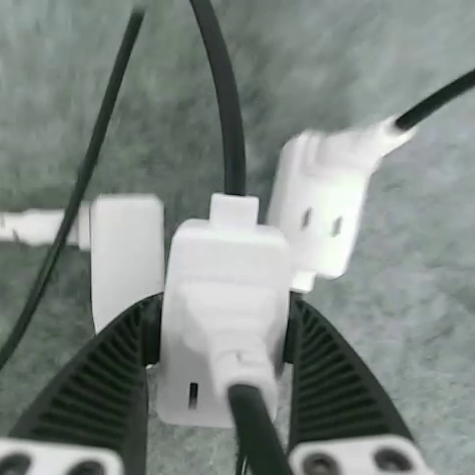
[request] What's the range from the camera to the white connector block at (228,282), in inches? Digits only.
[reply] 4.5
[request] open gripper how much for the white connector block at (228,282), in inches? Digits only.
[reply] 1.3
